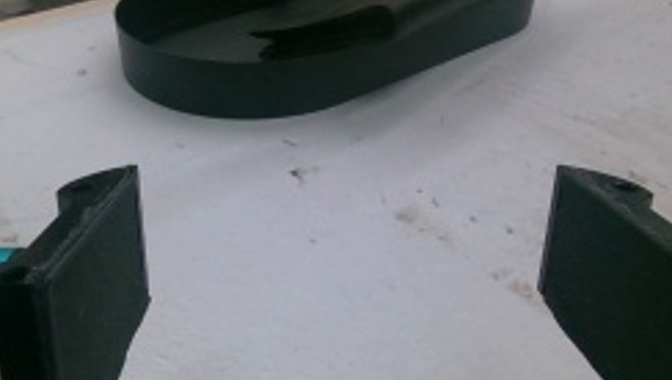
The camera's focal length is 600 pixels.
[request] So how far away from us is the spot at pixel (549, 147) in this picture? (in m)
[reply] 0.283 m.
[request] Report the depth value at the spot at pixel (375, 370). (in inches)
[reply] 7.0 in.
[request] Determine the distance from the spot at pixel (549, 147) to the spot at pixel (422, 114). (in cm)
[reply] 6.2 cm.
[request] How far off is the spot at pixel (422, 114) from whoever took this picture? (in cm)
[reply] 30.4 cm.
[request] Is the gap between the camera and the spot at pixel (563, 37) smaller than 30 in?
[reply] Yes.
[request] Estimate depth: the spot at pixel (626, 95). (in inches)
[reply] 13.0 in.
